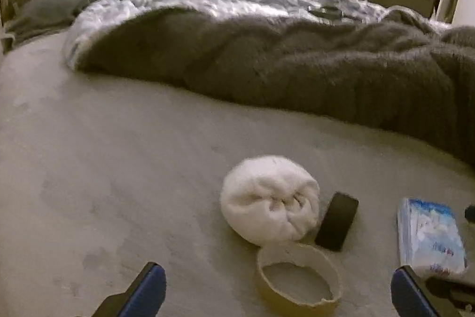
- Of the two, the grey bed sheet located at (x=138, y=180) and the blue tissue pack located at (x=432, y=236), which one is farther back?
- the grey bed sheet
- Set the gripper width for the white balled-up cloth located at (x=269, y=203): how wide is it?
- 69 mm
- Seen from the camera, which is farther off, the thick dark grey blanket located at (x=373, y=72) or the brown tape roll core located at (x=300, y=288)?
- the thick dark grey blanket
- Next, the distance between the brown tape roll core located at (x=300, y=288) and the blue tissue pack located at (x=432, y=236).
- 108 mm
